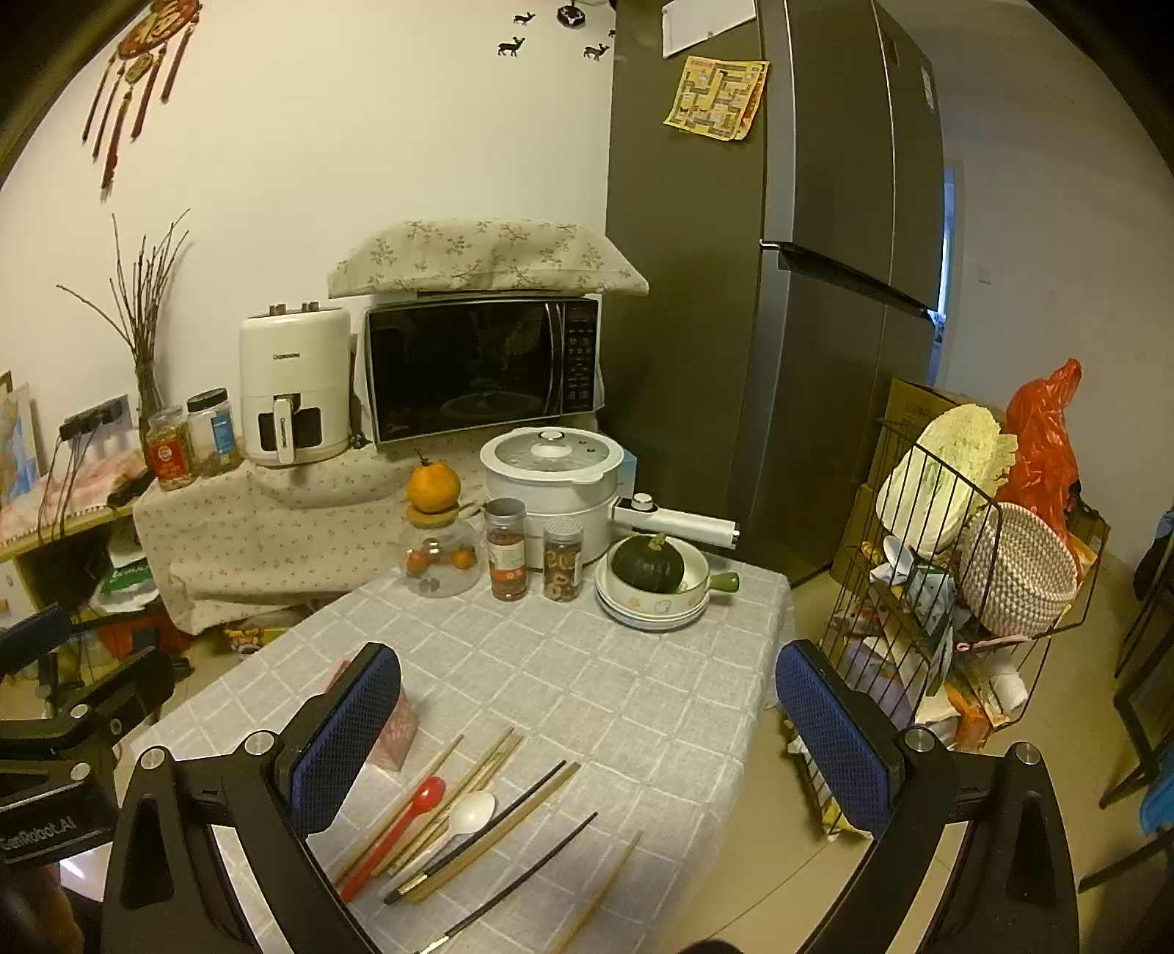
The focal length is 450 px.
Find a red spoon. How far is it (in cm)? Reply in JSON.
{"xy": [430, 793], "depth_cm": 37.5}
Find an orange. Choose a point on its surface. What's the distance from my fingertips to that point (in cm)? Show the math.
Where the fingertips would meet: at (593, 641), depth ≈ 12.9 cm
Orange: at (434, 488), depth ≈ 62.0 cm
Ahead = object depth - fingertip depth = 62.0 - 12.9 = 49.1 cm
Right of the fingertips ≈ -22.3 cm
Down from the fingertips ≈ -7.6 cm
Straight-line distance = √(ahead² + right² + down²) = √(49.1² + (-22.3)² + (-7.6)²) = 54.5 cm
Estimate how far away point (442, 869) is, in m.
0.31
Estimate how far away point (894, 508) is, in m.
0.47
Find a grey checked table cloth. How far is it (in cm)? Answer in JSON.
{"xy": [658, 717], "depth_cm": 49.7}
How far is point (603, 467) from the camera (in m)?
0.68
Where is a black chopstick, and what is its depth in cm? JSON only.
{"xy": [588, 820], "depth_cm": 37.5}
